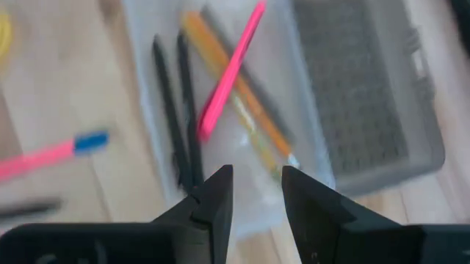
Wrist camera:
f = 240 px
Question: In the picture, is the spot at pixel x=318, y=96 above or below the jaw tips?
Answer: Above.

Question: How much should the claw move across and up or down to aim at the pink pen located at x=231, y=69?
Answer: Left 14 mm, then up 35 mm.

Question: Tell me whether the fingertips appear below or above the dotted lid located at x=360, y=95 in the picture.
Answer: Below.

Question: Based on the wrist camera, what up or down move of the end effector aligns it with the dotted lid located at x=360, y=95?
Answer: Up 5 mm.

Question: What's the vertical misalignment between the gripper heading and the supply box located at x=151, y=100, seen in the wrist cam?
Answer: Up 10 mm.

